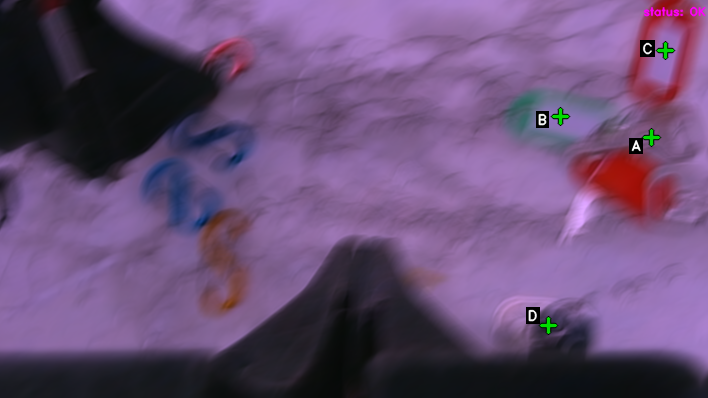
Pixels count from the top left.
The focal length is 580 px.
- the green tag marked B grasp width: 24 millimetres
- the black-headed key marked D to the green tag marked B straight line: 91 millimetres
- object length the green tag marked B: 39 millimetres
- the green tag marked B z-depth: 257 millimetres
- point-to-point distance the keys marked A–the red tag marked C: 40 millimetres
